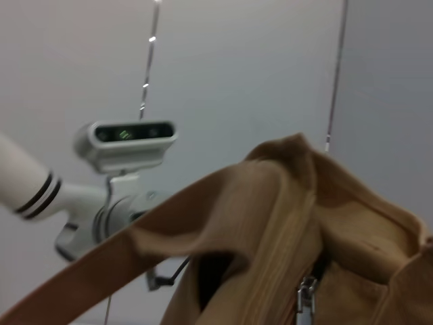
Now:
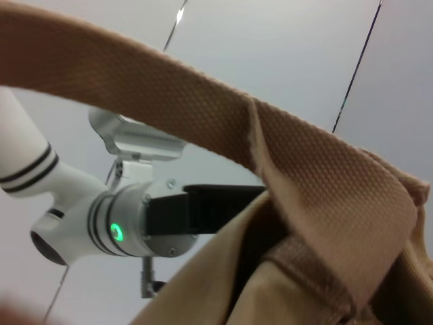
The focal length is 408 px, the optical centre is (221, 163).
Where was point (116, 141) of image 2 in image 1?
[102, 164]
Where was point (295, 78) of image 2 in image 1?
[284, 43]
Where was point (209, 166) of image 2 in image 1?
[220, 150]
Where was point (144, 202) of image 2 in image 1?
[130, 215]
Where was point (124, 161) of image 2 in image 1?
[113, 179]
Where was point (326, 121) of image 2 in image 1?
[326, 77]
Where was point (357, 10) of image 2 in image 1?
out of view
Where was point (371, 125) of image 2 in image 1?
[370, 71]
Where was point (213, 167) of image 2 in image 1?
[224, 150]
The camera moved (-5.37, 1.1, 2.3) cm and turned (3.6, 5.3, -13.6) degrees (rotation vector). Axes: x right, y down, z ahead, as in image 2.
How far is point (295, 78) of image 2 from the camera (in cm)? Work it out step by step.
Match in image 1: (284, 43)
Lens distortion: small
Corrected for the turn = (284, 43) rotated by (-3.6, -5.3, 13.6) degrees = (268, 85)
Shift in x = 268 − 295 = -27 px
Pixels from centre = 268 − 221 = 47 px
Depth = (focal length × move right − pixels from centre × move ahead) / shift = (408 × (-5.37) − 47 × 2.3) / (-27) = (-2190.96 − 108.1) / (-27) = -2299.06 / (-27) = 85.2 cm
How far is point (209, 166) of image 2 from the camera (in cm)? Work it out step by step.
Match in image 1: (220, 150)
Lens distortion: small
Corrected for the turn = (220, 150) rotated by (-3.6, -5.3, 13.6) degrees = (183, 171)
Shift in x = 183 − 209 = -26 px
Pixels from centre = 183 − 221 = -38 px
Depth = (focal length × move right − pixels from centre × move ahead) / shift = (408 × (-5.37) − (-38) × 2.3) / (-26) = (-2190.96 − (-87.4)) / (-26) = -2103.56 / (-26) = 80.9 cm
